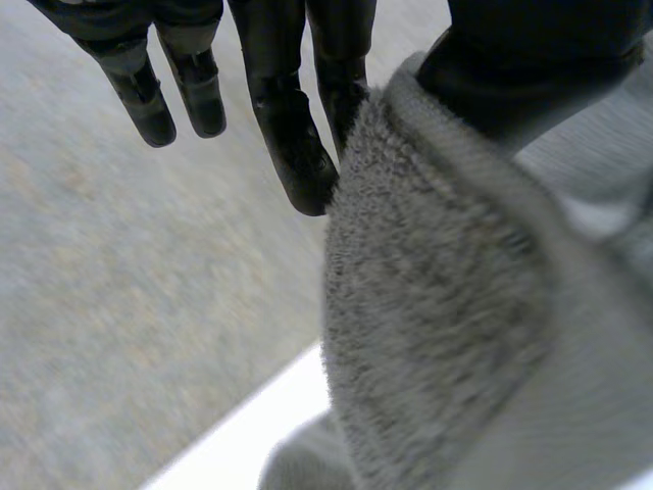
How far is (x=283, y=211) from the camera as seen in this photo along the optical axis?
26.43 inches

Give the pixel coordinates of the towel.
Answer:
[439,307]

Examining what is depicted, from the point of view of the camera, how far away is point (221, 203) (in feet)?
2.066

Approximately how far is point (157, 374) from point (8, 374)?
17.5 cm

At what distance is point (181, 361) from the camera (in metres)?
0.586

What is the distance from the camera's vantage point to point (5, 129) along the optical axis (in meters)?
0.519

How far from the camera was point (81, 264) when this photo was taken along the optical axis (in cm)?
54.3

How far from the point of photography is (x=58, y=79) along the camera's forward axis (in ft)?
1.797

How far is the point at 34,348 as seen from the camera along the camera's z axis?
0.514 metres

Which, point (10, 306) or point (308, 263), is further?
point (308, 263)

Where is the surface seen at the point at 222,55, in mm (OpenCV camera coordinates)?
(-170, -314, 649)

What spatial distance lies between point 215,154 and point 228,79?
0.130 metres

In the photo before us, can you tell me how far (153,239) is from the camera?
0.584 meters

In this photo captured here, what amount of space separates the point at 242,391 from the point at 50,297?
297mm

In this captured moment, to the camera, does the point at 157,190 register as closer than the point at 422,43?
Yes

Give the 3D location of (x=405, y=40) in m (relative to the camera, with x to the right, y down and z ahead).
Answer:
(0.158, -0.422, 0.808)

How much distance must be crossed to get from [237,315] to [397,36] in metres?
0.626
